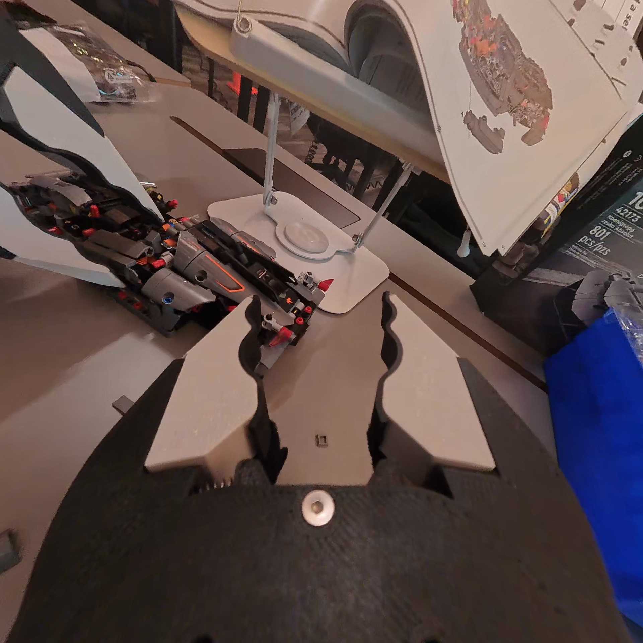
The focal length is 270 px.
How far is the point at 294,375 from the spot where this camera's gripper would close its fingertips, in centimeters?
10.5

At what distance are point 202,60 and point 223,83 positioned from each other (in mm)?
531

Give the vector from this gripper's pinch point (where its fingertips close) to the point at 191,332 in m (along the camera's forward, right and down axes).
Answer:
(0.073, -0.109, 0.024)

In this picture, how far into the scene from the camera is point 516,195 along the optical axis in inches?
9.38

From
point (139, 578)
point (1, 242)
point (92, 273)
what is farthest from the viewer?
point (92, 273)

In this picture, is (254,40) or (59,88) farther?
(254,40)

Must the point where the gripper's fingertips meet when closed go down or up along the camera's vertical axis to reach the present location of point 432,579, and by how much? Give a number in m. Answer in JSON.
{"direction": "down", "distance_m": 0.055}

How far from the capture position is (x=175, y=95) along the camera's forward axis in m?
0.560

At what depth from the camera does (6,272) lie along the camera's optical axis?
0.666ft

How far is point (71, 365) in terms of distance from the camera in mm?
179

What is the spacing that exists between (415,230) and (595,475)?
1.027 m

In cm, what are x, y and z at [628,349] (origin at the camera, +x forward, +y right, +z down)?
(27.0, 30.7, 2.8)

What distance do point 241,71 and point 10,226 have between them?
20.7cm

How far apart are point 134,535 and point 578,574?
7.5 centimetres

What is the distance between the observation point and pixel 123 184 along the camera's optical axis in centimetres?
17.8

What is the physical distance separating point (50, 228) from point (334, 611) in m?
0.317

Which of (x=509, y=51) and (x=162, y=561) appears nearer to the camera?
(x=162, y=561)

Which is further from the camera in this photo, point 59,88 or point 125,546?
point 59,88

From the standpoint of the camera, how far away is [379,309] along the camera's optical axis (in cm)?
33.6

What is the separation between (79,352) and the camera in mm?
186

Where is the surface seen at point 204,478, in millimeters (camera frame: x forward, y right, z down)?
(61, -27, 36)

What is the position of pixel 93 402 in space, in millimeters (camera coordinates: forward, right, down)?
(170, -144, 51)

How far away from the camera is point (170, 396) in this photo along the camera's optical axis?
0.248 feet

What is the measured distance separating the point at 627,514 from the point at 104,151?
43.0 cm

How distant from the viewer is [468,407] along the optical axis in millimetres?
73

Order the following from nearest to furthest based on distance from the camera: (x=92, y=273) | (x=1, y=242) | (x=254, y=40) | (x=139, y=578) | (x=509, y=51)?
(x=139, y=578) → (x=1, y=242) → (x=92, y=273) → (x=254, y=40) → (x=509, y=51)

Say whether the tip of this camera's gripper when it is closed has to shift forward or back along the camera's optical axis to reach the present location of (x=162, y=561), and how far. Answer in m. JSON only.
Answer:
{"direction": "back", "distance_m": 0.110}
